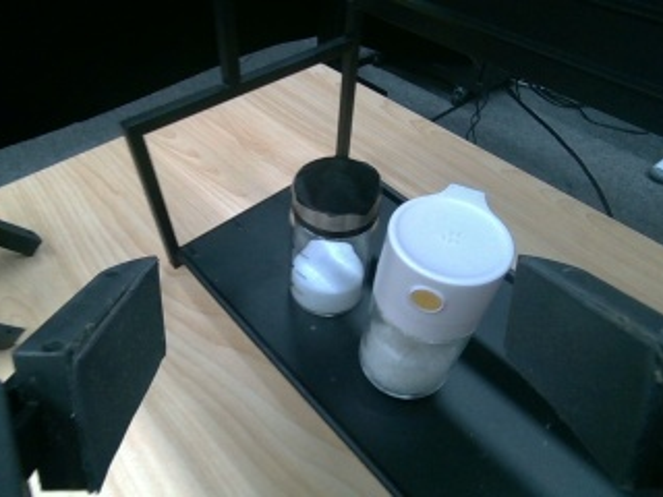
(1) If someone meant to list the black lid and the white-lidded jar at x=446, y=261 from right to left but mistakenly went left to right, which would they name first, the black lid or the white-lidded jar?
Solution: the black lid
(2) After mirroring the image left-to-right, would the white-lidded jar sit to the right or left of the black lid?
Solution: left
